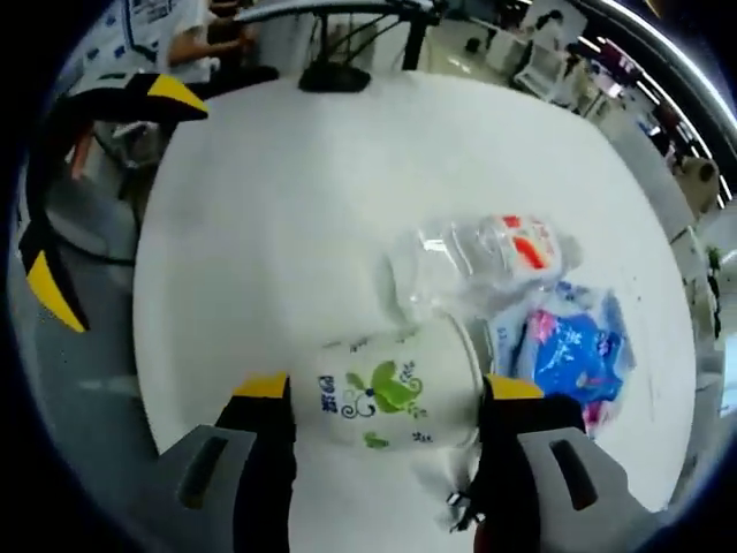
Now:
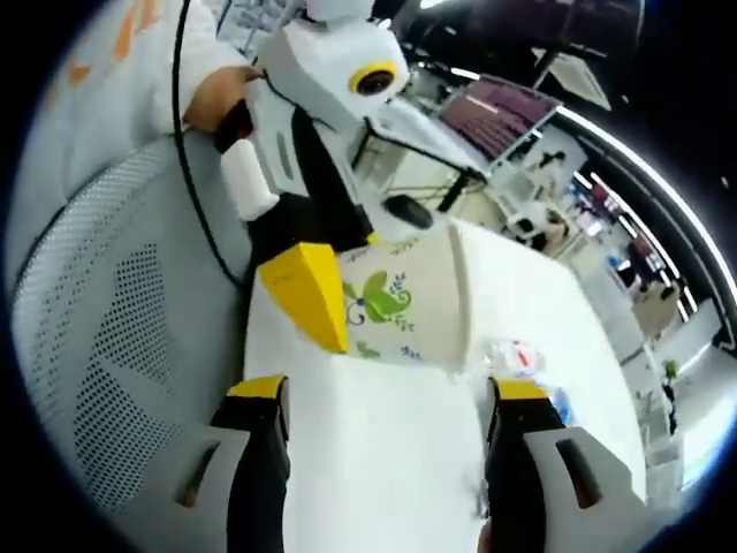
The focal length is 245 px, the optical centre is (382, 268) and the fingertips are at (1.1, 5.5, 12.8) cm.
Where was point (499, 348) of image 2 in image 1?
[486, 235]
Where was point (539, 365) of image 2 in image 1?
[568, 258]
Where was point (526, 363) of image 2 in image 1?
[539, 262]
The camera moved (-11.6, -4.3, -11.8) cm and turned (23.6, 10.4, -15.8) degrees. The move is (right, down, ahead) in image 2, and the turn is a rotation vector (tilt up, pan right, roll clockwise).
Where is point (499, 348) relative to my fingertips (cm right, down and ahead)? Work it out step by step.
Same point in image 1: (486, 235)
Lens distortion: too large to triangulate
Depth: about 27.3 cm
Right of the camera: about 14.8 cm
Down from the camera: about 10.1 cm
Offset = (right, down, depth) - fingertips = (14.8, 10.1, 27.3) - (1.1, 5.5, 12.8) = (13.7, 4.6, 14.5) cm
Would closing now pinch that exact spot? no
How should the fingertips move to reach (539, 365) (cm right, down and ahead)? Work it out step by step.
Same point in image 1: (568, 258)
Lens distortion: too large to triangulate
Depth: about 27.3 cm
Right of the camera: about 22.2 cm
Down from the camera: about 13.7 cm
Offset = (right, down, depth) - fingertips = (22.2, 13.7, 27.3) - (1.1, 5.5, 12.8) = (21.1, 8.2, 14.5) cm
Would closing now pinch that exact spot? no
